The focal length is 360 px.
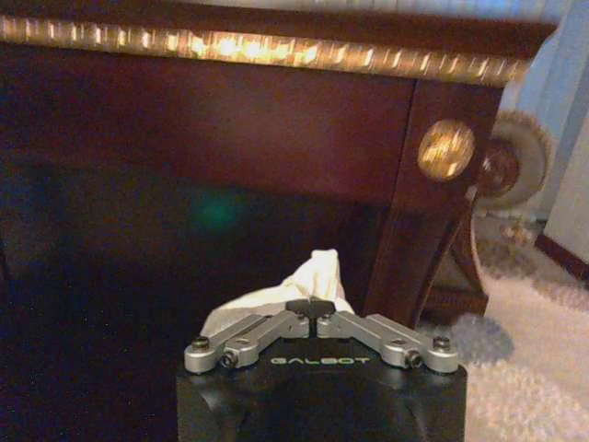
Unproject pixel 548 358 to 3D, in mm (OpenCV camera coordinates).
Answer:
(850, 445, 1173)

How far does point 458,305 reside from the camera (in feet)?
3.917

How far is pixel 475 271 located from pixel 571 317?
0.640 m

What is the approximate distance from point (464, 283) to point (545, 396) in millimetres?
370

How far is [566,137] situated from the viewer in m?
2.352

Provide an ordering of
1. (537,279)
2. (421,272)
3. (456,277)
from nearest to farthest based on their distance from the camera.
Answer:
(421,272) < (456,277) < (537,279)

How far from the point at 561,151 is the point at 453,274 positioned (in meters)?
1.872

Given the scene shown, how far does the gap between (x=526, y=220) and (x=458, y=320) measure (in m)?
1.584

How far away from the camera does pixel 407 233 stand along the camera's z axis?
0.373 meters

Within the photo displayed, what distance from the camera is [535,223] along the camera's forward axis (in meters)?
2.495

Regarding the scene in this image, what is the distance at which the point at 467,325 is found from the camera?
1.301 metres

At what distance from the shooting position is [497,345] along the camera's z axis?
1.208 meters

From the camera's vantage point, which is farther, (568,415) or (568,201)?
(568,201)

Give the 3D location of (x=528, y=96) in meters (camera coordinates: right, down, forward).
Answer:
(1.544, -0.825, 2.313)

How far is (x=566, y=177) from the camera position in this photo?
1.962 meters

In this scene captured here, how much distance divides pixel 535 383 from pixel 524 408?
132 mm

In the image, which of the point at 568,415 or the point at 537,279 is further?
the point at 537,279

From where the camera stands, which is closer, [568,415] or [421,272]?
[421,272]

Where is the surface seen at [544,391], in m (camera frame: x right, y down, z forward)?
(0.734, 0.487, 1.032)

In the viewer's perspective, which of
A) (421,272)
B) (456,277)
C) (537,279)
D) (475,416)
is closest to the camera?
(421,272)

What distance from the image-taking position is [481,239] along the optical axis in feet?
6.983

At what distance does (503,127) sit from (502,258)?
3.736 feet

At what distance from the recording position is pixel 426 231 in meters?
0.368
